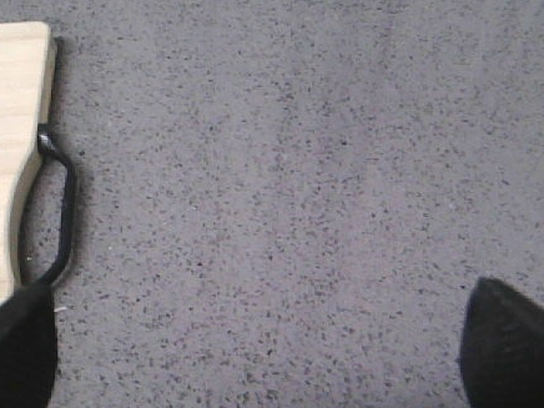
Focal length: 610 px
the spot at pixel (519, 45) behind the spot at pixel (61, 337) (depth): 11.2 cm
the spot at pixel (74, 142) behind the spot at pixel (65, 302) (depth): 5.3 cm
the spot at pixel (94, 110) behind the spot at pixel (278, 241) (depth): 4.7 cm
camera range to the spot at pixel (393, 165): 33.9 cm
